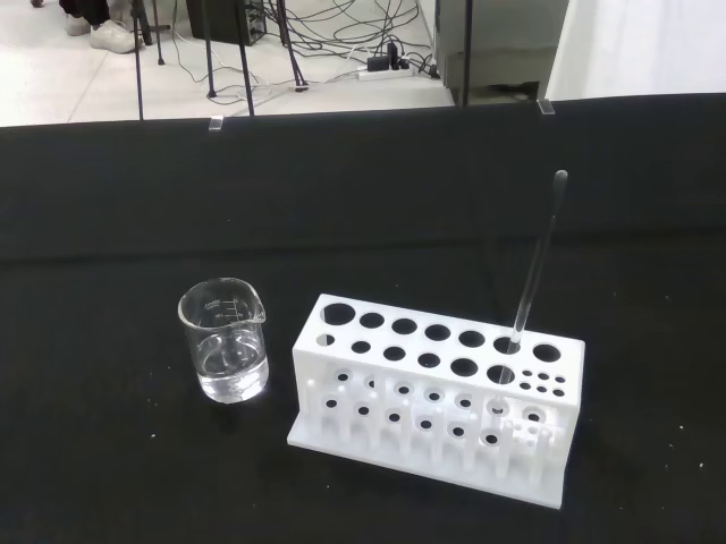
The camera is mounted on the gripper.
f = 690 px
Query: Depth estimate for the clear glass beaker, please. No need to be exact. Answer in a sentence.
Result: Seen from the camera, the clear glass beaker lies at a depth of 0.64 metres.
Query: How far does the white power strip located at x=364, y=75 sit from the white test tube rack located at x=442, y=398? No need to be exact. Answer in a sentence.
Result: As the crow flies, the white test tube rack located at x=442, y=398 to the white power strip located at x=364, y=75 is 2.48 metres.
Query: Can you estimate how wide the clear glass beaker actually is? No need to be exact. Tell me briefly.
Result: The clear glass beaker is approximately 0.06 metres in width.
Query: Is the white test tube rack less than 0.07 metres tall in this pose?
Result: no
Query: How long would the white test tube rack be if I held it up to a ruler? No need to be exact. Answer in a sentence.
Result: A ruler laid along the white test tube rack would read about 0.23 metres.
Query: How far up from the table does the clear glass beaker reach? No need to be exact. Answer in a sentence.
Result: In this pose, the height of the clear glass beaker is 0.10 metres.
